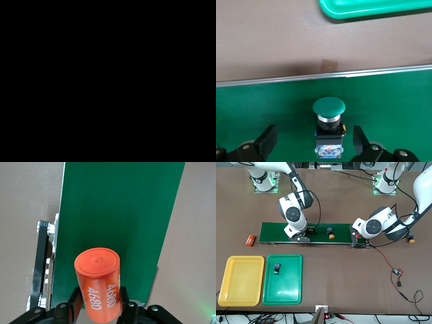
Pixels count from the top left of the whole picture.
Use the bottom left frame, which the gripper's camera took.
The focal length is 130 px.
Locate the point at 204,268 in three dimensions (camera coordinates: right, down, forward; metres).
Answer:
(0.247, 0.063, 0.337)

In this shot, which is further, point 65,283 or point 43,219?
point 43,219

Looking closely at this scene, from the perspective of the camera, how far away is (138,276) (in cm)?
19.8

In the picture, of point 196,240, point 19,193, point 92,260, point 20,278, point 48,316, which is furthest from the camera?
point 196,240

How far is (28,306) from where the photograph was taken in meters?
0.169

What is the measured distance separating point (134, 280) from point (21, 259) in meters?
0.186

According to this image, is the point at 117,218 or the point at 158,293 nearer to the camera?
the point at 117,218

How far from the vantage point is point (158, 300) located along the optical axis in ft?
1.051

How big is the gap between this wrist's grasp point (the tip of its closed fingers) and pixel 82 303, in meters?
0.027

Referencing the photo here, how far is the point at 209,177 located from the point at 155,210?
0.665 feet

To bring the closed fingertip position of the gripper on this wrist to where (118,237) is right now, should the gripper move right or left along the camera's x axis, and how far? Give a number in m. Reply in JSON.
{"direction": "right", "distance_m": 0.023}

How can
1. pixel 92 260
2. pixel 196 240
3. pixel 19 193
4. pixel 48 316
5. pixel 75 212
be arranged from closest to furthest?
pixel 48 316, pixel 92 260, pixel 75 212, pixel 19 193, pixel 196 240

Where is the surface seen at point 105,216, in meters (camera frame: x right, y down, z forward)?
(-0.004, -0.035, 0.163)

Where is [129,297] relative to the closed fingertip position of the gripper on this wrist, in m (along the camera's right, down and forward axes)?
(0.042, 0.022, 0.041)

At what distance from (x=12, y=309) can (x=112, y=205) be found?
249 millimetres

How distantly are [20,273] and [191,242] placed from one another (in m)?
0.358

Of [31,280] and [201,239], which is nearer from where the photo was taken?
[31,280]

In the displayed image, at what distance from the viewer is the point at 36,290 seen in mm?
171

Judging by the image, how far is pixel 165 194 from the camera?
17.3 cm

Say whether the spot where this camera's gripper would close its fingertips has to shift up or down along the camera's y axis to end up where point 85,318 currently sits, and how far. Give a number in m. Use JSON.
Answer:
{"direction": "down", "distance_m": 0.096}

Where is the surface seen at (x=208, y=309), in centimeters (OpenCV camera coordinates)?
(29.3, 19.4, 38.5)

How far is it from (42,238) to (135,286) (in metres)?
0.153

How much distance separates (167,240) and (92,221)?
193 millimetres

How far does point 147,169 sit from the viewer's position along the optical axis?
0.526 ft

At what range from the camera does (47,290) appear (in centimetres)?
17.1

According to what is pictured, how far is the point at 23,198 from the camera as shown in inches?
7.64

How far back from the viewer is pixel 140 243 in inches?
7.22
